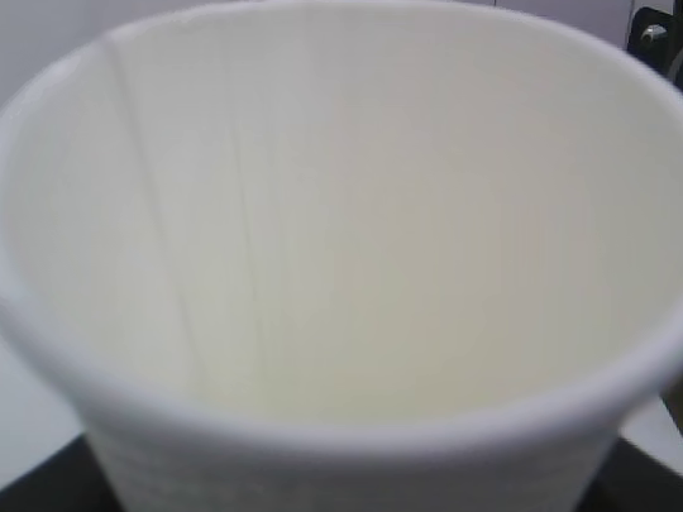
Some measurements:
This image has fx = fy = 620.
Is the distance from the camera to the spot at pixel (0, 432) greater than the distance to the spot at pixel (73, 29)?
(A) No
(B) Yes
Answer:
A
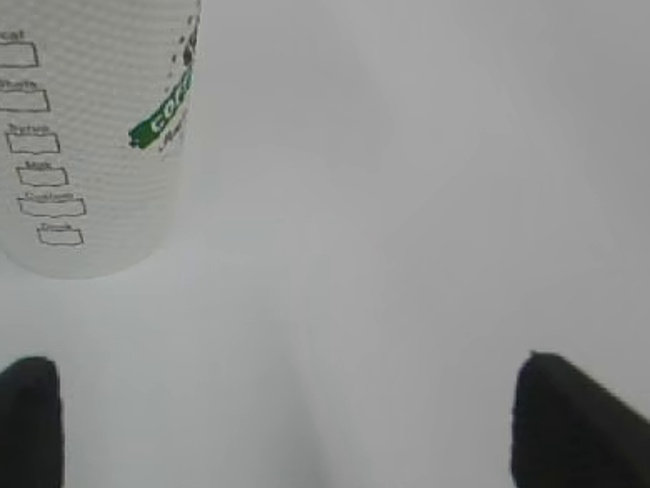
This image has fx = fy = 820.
Is the distance from the camera to the spot at pixel (615, 237) greater than the distance to the paper cup at pixel (42, 47)?
(A) Yes
(B) No
Answer:
A
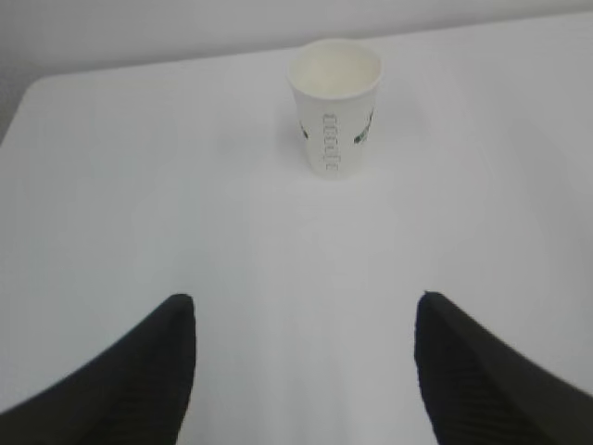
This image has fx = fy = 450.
Is the distance from the camera to the spot at pixel (551, 146) greater than the distance to the paper cup at pixel (334, 110)?
(A) Yes
(B) No
Answer:
A
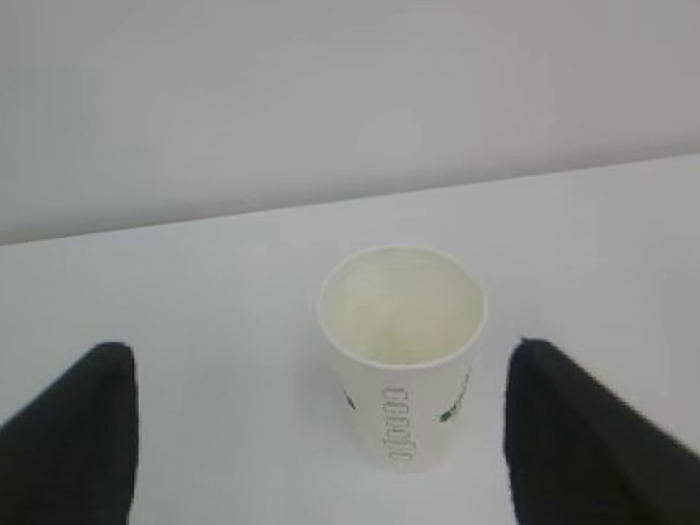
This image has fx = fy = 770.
Is the distance from the camera to the spot at pixel (500, 495) greater than the distance to the spot at pixel (46, 234)?
(A) Yes
(B) No
Answer:
B
